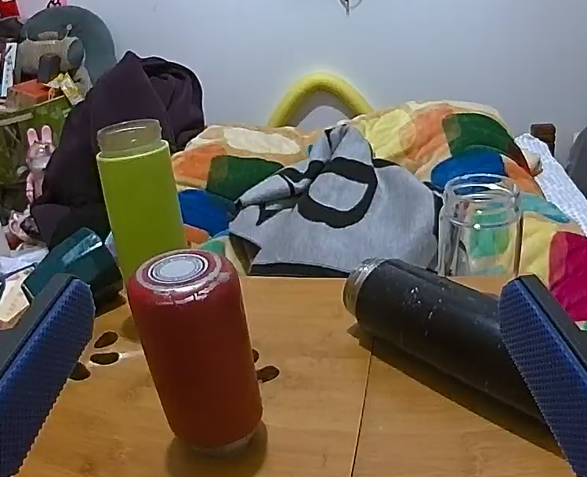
Q1. is the spot at pixel (x=254, y=215) more distant from the lens than the spot at pixel (x=89, y=14)
A: No
B: Yes
A1. A

Q2. What's the depth of the spot at pixel (x=393, y=164) in this frame?
A: 49 inches
B: 80 inches
C: 19 inches
D: 30 inches
A2. D

Q3. Checking: how far is the spot at pixel (x=412, y=287) from the spot at pixel (x=245, y=140)?
A: 47 inches
B: 32 inches
A3. B

Q4. Could you estimate how far the spot at pixel (x=412, y=287) is from the camera?
A: 14 inches
B: 20 inches
C: 9 inches
A4. A

Q5. From the camera, how far is the spot at pixel (x=491, y=121)?
A: 39 inches
B: 66 inches
C: 114 inches
A5. A

Q6. Compute the norm of the vector from the spot at pixel (x=254, y=215) to the spot at pixel (x=491, y=121).
A: 11 inches
B: 23 inches
A6. B

